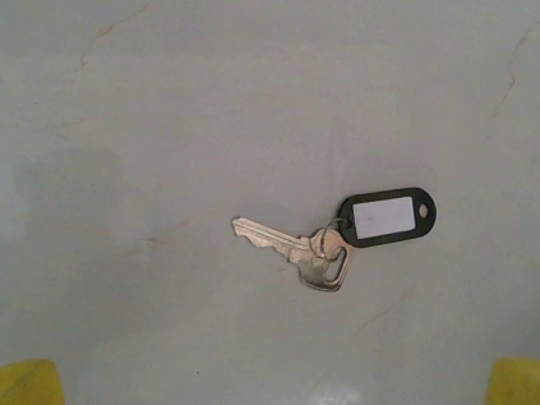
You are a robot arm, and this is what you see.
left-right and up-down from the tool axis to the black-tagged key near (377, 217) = 4.4 cm right, 2.6 cm down.
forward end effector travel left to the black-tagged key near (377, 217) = 11.6 cm.
